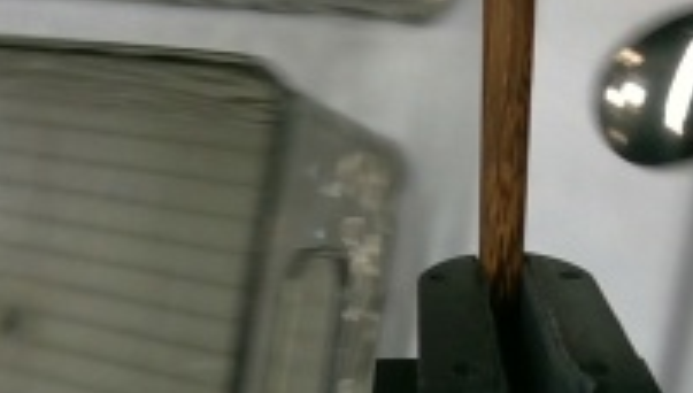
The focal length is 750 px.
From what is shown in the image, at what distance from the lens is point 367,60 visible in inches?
8.76

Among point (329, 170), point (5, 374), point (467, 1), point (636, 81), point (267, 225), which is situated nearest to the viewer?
point (267, 225)

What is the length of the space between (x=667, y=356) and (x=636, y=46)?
81mm

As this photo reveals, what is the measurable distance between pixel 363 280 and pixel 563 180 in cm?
6.0

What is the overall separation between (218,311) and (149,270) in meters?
0.028

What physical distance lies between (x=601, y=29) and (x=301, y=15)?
8.8 centimetres

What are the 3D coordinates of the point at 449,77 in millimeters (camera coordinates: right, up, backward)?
(30, 33, -212)

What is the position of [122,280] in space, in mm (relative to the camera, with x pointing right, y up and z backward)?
(-70, -27, -247)

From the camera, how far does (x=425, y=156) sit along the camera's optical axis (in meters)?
0.213

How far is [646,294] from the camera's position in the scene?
0.186m

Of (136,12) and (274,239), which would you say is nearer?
(274,239)

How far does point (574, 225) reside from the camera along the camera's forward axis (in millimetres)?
195

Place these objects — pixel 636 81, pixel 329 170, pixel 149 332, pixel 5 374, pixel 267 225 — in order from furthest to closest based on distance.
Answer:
pixel 5 374 > pixel 149 332 > pixel 636 81 > pixel 329 170 > pixel 267 225

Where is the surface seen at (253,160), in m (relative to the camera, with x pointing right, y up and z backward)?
(-0.027, 0.010, -0.232)

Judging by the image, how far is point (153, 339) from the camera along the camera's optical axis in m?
0.241

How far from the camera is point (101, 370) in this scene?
0.811 ft

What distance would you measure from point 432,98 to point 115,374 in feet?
0.437

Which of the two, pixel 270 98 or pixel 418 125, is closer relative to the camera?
pixel 270 98

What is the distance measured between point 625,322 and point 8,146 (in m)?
0.209

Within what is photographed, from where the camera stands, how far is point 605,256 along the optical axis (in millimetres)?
191

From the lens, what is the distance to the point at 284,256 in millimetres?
151

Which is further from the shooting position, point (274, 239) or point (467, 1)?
point (467, 1)

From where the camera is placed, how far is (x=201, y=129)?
24.0 cm
